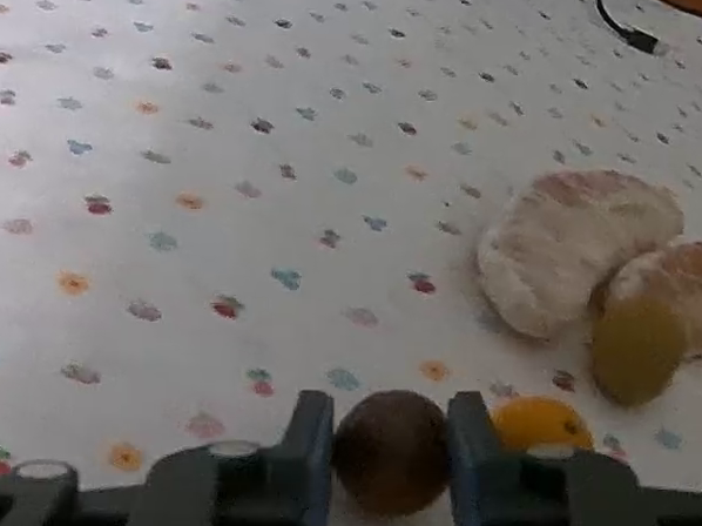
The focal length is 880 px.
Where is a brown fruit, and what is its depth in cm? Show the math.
Pixel: (389, 446)
Endpoints: (390, 391), (390, 517)
Span in the image = 517 - 391 = 126 px
Real span ~ 2.2 cm
Distance from the camera = focal length * real span / span in the image = 880 * 2.2 / 126 = 15.4 cm
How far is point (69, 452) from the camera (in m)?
0.158
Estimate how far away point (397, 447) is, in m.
0.142
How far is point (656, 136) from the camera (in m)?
0.389
